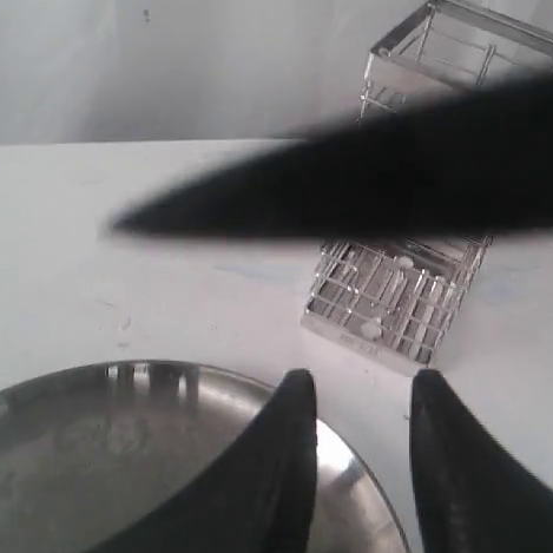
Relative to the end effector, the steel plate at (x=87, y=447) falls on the left.
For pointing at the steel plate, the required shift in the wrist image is down.
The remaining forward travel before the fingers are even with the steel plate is 6 inches.
